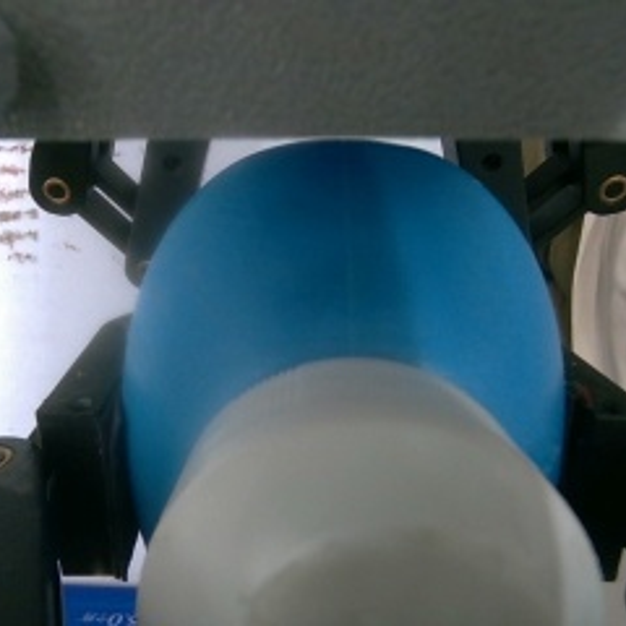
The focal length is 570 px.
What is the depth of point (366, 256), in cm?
7.4
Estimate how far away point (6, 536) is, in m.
0.062
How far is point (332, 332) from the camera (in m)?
0.071
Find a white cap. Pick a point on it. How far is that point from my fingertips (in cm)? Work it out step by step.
Where the fingertips would meet: pixel (312, 347), depth ≈ 11.2 cm
White cap: pixel (363, 512), depth ≈ 4.8 cm
Forward = object depth - fingertip depth = 4.8 - 11.2 = -6.4 cm
Right of the fingertips ≈ -0.2 cm
Down from the fingertips ≈ 1.0 cm
Straight-line distance = √(forward² + right² + down²) = √((-6.4)² + (-0.2)² + 1.0²) = 6.5 cm
